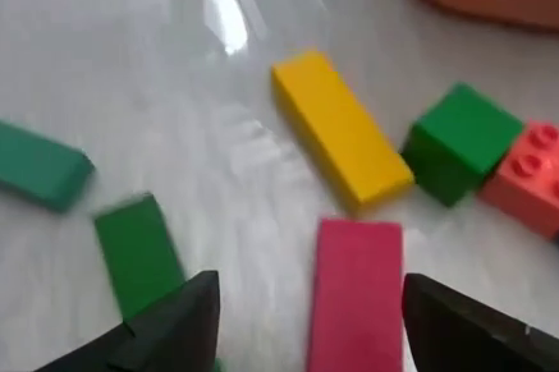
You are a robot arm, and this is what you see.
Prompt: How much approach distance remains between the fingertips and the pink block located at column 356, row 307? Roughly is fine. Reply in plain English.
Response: Ignoring sideways offset, the pink block located at column 356, row 307 is ahead of the fingertips along the tool axis by 1 inch.

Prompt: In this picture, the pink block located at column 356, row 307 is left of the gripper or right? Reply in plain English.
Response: Horizontally, the pink block located at column 356, row 307 is offset from the gripper to the right.

